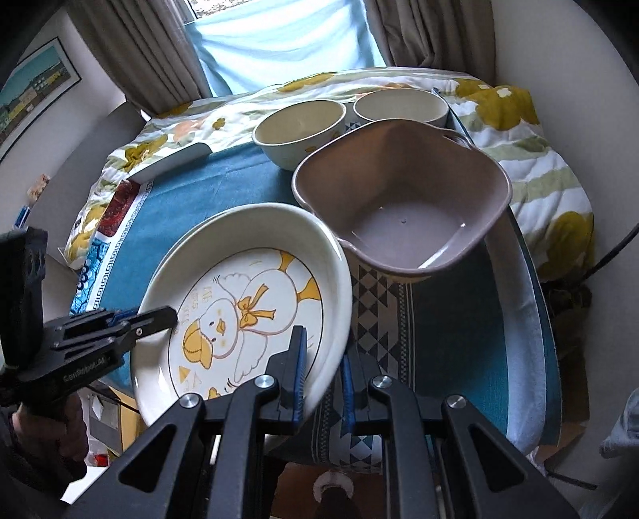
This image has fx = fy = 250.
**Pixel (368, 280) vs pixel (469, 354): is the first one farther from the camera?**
yes

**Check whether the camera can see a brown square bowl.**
yes

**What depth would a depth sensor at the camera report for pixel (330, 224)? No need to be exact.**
approx. 8 in

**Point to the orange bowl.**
I can't find the orange bowl in this picture.

